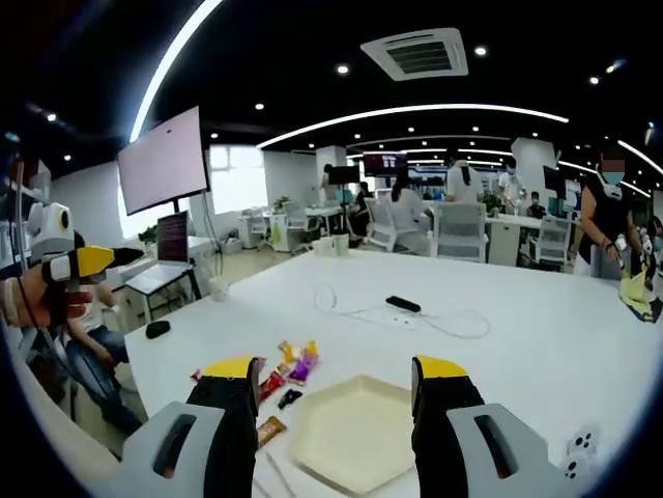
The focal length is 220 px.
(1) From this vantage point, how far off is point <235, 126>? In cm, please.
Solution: 363.0 cm.
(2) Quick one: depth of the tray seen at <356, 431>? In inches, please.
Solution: 10.3 in.
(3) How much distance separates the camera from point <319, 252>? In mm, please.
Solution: 1183 mm.
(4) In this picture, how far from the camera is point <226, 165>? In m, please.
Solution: 4.427 m.
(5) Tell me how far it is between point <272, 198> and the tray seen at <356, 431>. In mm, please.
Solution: 5826 mm.
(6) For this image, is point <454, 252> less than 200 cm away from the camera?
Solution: Yes.
